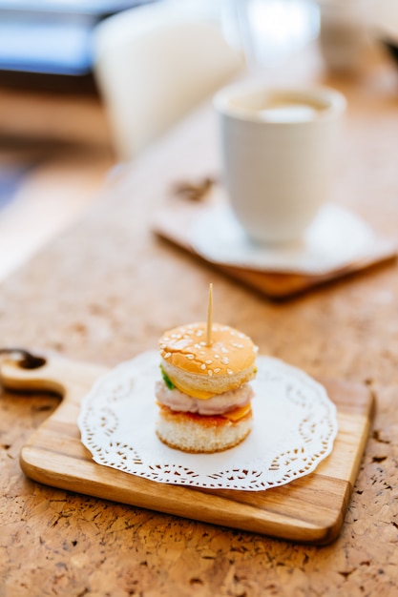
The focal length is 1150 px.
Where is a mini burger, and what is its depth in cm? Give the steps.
Position in the image: (205, 388)
Endpoints: (199, 452), (213, 323)
Apparent size = √((213 - 199)² + (452 - 323)²) = 130 px
Actual size ≈ 5.8 cm
Depth = focal length · actual size / apparent size = 1150 · 5.8 / 130 = 51.3 cm
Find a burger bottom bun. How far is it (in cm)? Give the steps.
Position in the image: (200, 431)
Endpoints: (157, 429), (248, 433)
Apparent size = √((248 - 157)² + (433 - 429)²) = 91 px
Actual size ≈ 4.1 cm
Depth = focal length · actual size / apparent size = 1150 · 4.1 / 91 = 51.8 cm
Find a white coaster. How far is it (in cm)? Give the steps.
Position in the image: (237, 467)
Endpoints: (78, 423), (336, 433)
Apparent size = √((336 - 78)² + (433 - 423)²) = 258 px
Actual size ≈ 12.0 cm
Depth = focal length · actual size / apparent size = 1150 · 12.0 / 258 = 53.5 cm
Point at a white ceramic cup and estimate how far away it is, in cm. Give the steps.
Position in the image: (278, 155)
Endpoints: (274, 243), (282, 89)
Apparent size = √((282 - 274)² + (243 - 89)²) = 154 px
Actual size ≈ 9.4 cm
Depth = focal length · actual size / apparent size = 1150 · 9.4 / 154 = 70.2 cm
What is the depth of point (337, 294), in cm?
68.6
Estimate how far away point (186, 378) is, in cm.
50.9
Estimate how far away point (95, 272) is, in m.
0.715
